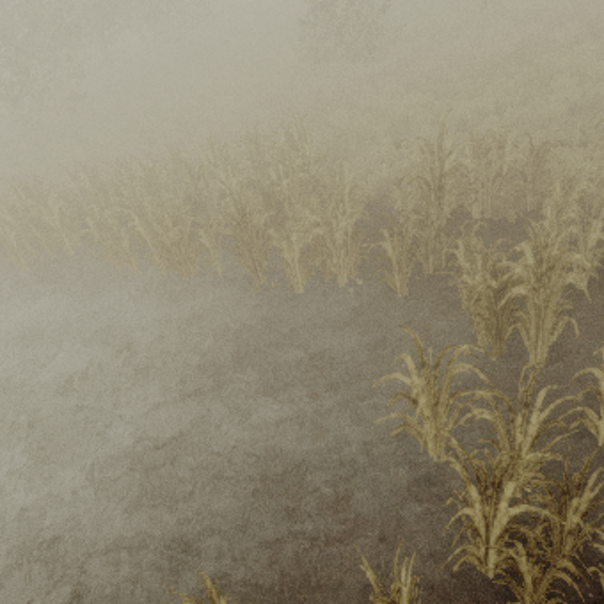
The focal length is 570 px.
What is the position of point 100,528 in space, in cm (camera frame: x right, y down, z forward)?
(-273, 307, 703)

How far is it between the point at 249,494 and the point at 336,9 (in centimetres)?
1613

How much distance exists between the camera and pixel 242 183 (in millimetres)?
11173

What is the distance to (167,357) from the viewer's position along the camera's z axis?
9.89 metres

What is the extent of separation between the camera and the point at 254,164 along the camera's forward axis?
39.8 ft

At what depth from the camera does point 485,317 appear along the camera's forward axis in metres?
8.19

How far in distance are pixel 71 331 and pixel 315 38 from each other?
45.5 feet

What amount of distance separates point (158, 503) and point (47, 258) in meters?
9.54

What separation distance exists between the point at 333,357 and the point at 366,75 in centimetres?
1175

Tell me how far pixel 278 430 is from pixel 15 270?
32.9ft

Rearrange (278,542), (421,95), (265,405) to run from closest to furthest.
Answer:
(278,542) < (265,405) < (421,95)

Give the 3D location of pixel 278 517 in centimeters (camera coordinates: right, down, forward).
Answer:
(-30, 267, 672)

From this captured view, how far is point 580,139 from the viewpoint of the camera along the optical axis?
1264 centimetres

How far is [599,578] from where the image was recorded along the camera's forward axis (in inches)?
220

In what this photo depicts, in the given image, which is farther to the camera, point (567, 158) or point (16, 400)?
point (567, 158)

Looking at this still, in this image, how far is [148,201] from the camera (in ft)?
38.5

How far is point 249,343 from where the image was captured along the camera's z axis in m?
9.74

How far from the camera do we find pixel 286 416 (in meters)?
8.14

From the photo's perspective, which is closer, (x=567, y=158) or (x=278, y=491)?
(x=278, y=491)

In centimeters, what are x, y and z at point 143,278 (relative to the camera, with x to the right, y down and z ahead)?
(-357, -50, 1247)

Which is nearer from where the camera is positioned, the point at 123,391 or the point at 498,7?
the point at 123,391

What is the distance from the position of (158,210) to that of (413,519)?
26.2ft

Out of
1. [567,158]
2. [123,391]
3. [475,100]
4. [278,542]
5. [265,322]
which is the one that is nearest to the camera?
[278,542]
